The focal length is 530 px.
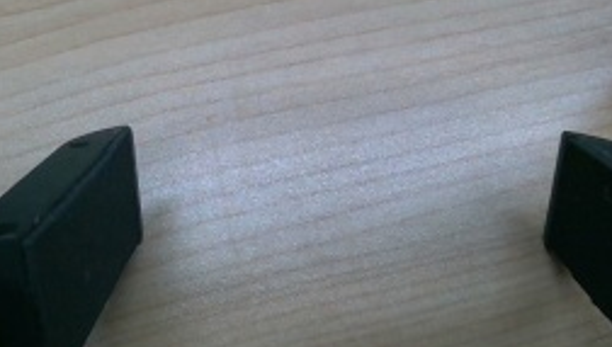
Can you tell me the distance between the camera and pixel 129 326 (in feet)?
0.315

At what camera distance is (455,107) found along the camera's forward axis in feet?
0.382

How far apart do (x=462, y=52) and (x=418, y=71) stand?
0.012m

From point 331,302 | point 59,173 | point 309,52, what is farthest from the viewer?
point 309,52

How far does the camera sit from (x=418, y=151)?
11.2 cm

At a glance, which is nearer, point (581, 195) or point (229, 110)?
point (581, 195)

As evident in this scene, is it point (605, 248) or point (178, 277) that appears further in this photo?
point (178, 277)

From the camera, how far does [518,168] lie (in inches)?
4.37

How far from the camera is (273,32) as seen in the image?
0.124 m

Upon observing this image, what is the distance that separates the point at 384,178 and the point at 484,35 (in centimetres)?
4.6

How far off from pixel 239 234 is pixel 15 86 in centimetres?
6.2

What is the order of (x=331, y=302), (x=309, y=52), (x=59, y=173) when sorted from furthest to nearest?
(x=309, y=52), (x=331, y=302), (x=59, y=173)

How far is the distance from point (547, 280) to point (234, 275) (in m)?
0.059

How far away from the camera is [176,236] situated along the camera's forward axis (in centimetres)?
10.3

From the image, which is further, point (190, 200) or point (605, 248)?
point (190, 200)

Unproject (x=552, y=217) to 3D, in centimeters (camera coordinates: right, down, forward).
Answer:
(4.5, 0.8, 9.7)

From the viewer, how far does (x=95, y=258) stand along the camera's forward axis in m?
0.075

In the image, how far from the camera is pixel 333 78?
11.9 cm

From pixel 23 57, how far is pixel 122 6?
2.6 centimetres

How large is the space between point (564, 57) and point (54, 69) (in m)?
0.119

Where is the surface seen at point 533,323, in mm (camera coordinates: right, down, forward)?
(41, 27, 99)

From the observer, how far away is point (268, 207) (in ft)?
0.348

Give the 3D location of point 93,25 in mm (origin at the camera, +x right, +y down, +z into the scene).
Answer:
(-51, -36, 123)
